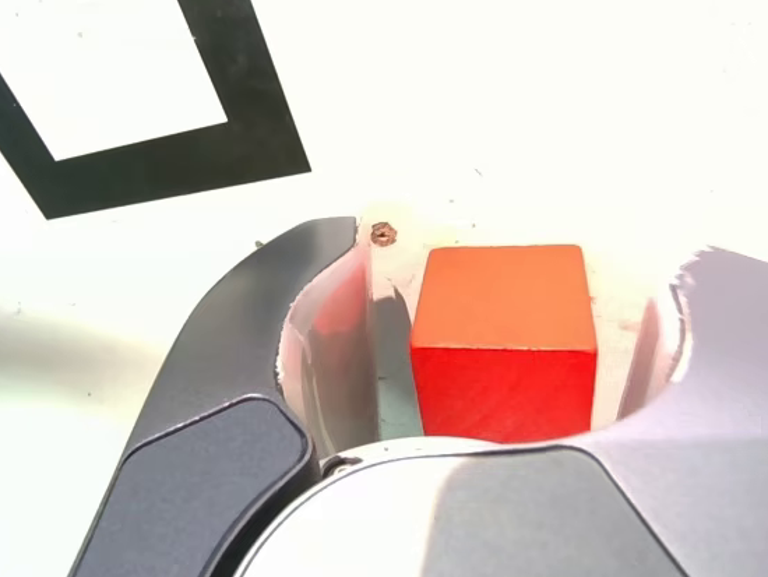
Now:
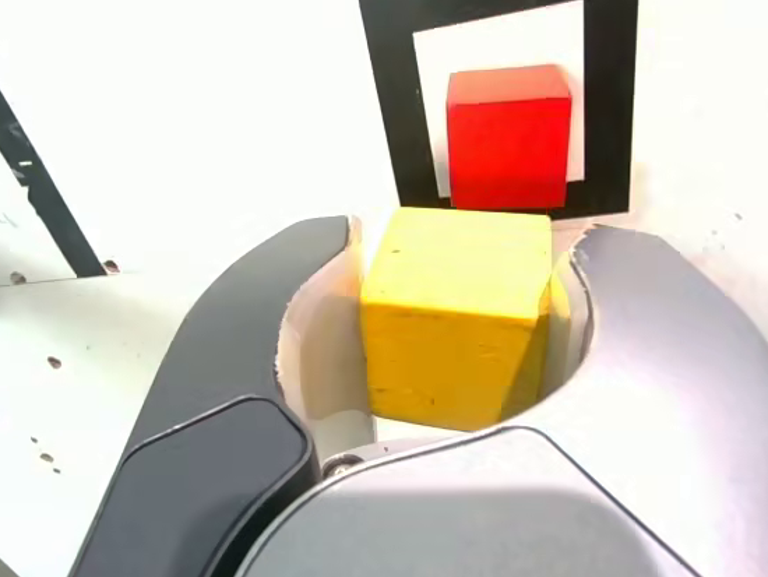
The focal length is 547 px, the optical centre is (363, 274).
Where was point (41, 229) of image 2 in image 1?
out of view
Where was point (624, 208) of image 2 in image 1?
[304, 159]
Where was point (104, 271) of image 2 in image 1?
out of view
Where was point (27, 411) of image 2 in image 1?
out of view
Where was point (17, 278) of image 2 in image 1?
out of view
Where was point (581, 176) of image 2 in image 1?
[221, 109]
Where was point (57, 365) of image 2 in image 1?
out of view
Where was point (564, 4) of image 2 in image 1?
out of view
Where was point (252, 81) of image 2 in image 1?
out of view
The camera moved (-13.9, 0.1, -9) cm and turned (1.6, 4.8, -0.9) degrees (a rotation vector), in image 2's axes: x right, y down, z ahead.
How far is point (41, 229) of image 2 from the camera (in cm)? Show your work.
Same point in image 1: out of view, so can't triangulate
Depth by eye ≈ 29.1 cm
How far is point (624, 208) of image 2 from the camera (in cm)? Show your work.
Same point in image 1: (304, 159)
Lens distortion: small
With the camera's turn undone = (304, 159) rotated by (-1.6, -4.8, 0.9) degrees = (259, 172)
Disparity in x = 259 - 624 = -365 px
Pixels from centre = 259 - 363 = -104 px
Depth = (focal length · move right - pixels from centre · move ahead) / disparity = (547 · (-13.9) - (-104) · (-9)) / (-365) = (-7603.3 - 936) / (-365) = -8539.3 / (-365) = 23.4 cm
